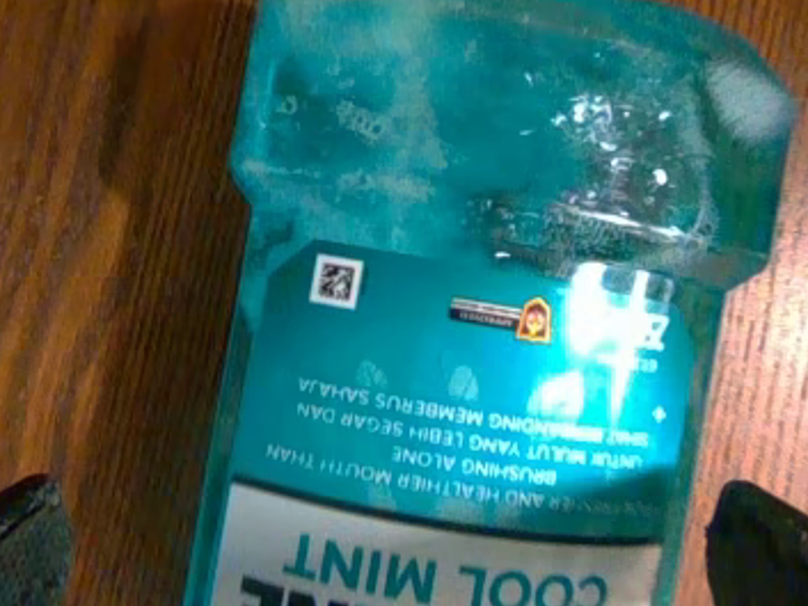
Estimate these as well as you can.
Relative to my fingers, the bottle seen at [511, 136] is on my right.
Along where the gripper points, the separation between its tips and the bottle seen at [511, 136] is 0.7 inches.
